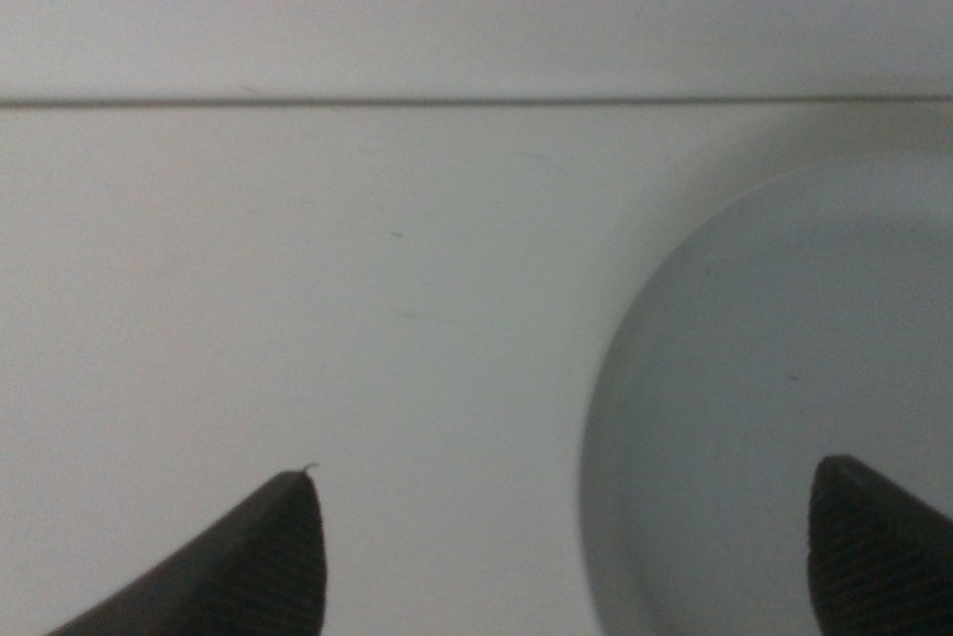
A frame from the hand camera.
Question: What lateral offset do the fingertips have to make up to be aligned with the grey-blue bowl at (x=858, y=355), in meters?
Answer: 0.088 meters right

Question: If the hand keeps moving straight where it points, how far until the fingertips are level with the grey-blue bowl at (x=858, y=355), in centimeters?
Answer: 11.2 centimeters

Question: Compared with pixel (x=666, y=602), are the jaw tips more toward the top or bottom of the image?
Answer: top

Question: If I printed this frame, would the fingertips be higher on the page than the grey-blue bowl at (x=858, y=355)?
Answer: no

